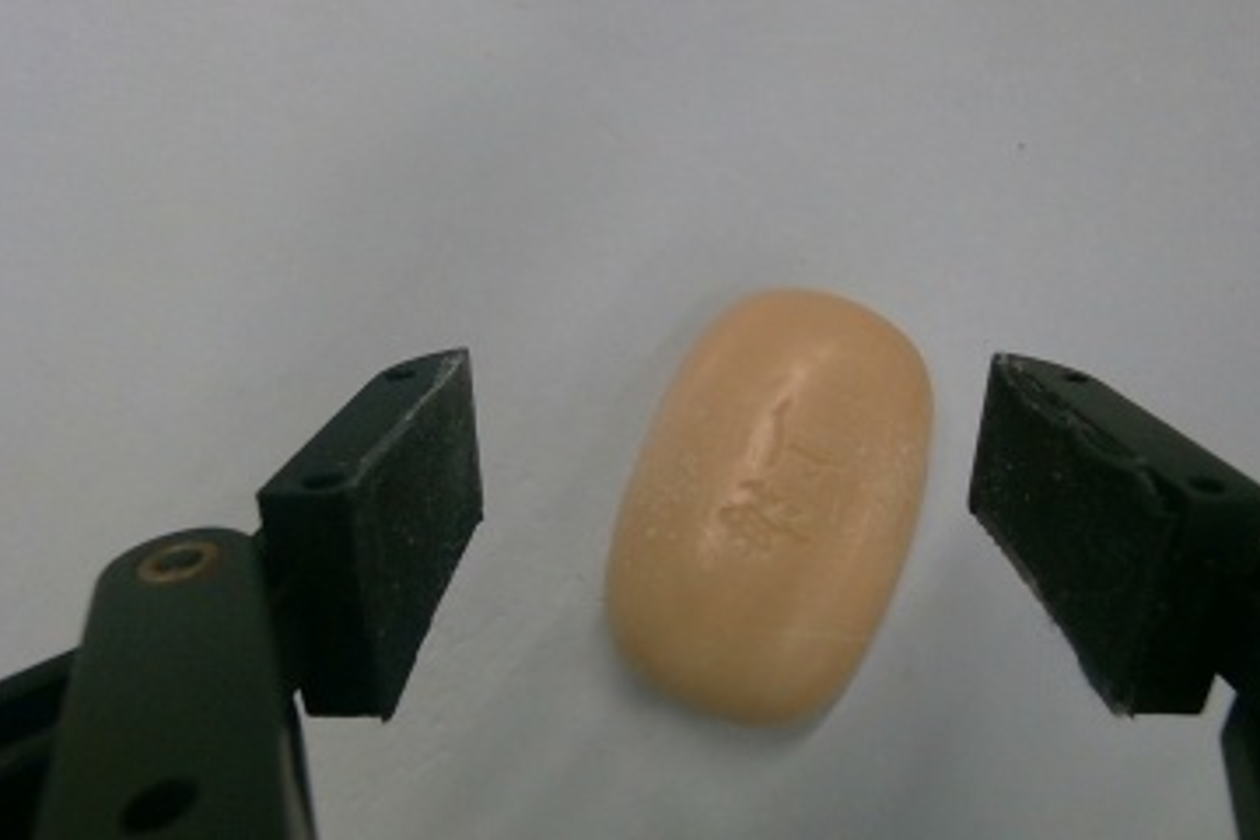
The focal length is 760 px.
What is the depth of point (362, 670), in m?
0.077
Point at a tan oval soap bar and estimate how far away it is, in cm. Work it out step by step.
Location: (778, 474)
Opposite edges: (696, 706), (848, 303)
Span in pixels = sqrt((848 - 696)^2 + (706 - 303)^2) = 431 px
Physical span ≈ 9.0 cm
Depth = focal length * physical span / span in pixels = 760 * 9.0 / 431 = 15.9 cm
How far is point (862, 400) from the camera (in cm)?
15.8
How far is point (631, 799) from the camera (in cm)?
16.0
